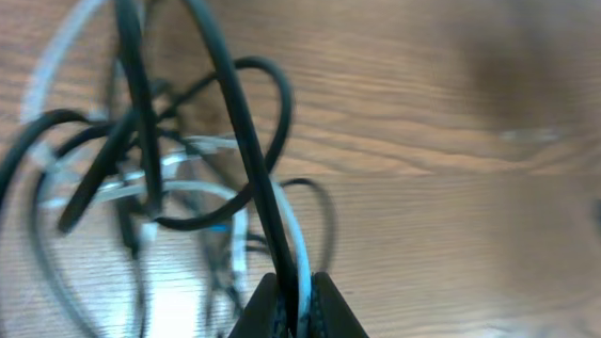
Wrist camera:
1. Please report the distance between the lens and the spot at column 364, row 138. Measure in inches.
12.6 inches
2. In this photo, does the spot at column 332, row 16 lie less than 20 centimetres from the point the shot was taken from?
no
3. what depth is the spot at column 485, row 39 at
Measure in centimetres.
37.5 centimetres
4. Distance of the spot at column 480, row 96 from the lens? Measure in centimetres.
37.4 centimetres
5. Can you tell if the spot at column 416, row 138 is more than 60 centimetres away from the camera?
no
